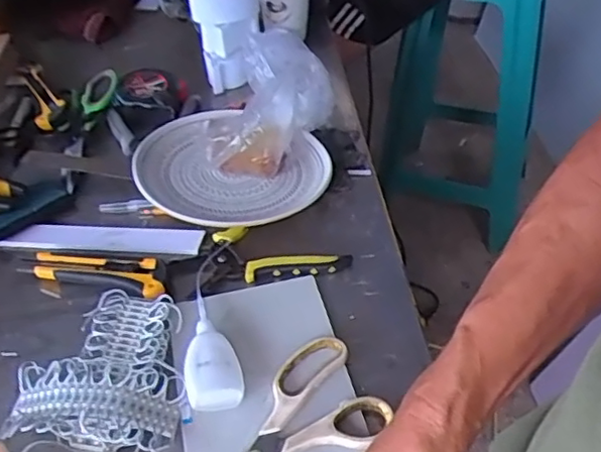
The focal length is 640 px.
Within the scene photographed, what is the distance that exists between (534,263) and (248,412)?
0.26 metres

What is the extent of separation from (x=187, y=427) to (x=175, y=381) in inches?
1.45

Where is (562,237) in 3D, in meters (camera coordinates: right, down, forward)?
(0.146, 0.006, 0.355)

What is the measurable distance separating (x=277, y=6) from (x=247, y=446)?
2.073ft

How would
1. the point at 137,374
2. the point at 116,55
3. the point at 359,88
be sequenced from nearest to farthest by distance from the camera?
the point at 137,374 → the point at 116,55 → the point at 359,88

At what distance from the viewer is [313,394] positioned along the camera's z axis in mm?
503

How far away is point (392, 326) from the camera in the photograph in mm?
560

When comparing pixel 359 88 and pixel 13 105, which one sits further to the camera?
pixel 359 88

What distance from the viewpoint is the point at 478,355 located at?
0.33 meters

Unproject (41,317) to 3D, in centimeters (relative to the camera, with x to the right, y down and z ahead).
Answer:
(-23.6, 8.3, 58.0)

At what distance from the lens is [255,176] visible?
68.6 centimetres

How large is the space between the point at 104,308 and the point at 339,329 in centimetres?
20.6

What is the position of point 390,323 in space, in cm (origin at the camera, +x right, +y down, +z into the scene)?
(8.0, 8.6, 56.3)

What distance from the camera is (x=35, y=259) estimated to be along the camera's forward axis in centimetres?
61.6

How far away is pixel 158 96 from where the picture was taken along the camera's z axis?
759 millimetres

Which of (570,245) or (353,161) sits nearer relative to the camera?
(570,245)

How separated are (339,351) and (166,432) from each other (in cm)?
15.1

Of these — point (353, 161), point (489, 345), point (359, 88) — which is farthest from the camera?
point (359, 88)

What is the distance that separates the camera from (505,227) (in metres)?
1.65

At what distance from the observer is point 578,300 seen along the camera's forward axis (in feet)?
1.16

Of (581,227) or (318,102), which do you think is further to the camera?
(318,102)

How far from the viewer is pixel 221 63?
815mm
